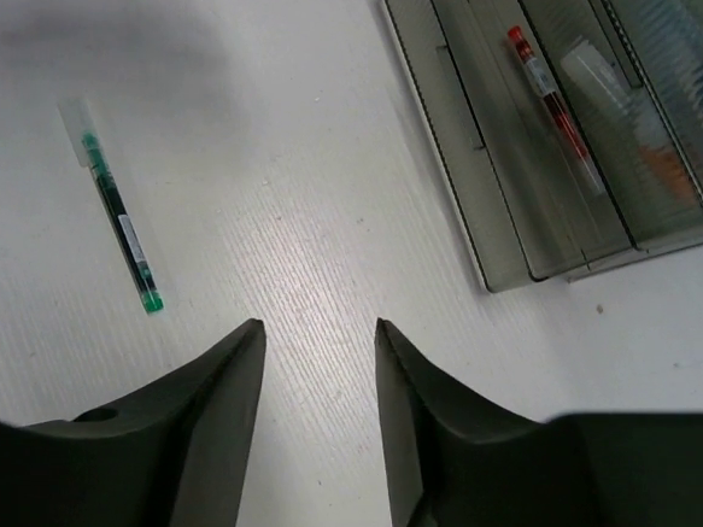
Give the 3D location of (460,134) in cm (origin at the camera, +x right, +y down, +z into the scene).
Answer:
(6.9, -8.3, 30.7)

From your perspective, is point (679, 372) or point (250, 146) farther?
point (679, 372)

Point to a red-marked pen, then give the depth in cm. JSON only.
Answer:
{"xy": [544, 92], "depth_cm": 35.9}

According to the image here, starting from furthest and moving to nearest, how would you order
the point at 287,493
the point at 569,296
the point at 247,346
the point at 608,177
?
the point at 569,296 > the point at 608,177 > the point at 287,493 > the point at 247,346

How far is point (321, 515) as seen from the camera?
266mm

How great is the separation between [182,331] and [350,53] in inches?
8.83

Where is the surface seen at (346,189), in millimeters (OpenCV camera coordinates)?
(-3, -49, 317)

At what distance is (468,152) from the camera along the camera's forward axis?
0.304 metres

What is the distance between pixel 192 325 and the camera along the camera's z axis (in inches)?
10.74

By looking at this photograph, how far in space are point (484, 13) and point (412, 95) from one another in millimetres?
97

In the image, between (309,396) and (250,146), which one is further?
(250,146)

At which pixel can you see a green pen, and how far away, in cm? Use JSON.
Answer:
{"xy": [119, 230], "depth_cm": 27.3}

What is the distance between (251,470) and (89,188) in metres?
0.190

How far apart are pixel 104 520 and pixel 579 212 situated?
366mm

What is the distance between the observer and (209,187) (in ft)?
0.965

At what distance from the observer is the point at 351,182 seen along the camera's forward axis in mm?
319

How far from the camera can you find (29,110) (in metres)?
0.278

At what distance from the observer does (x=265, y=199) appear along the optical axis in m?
0.302

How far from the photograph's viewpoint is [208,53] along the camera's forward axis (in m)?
0.315
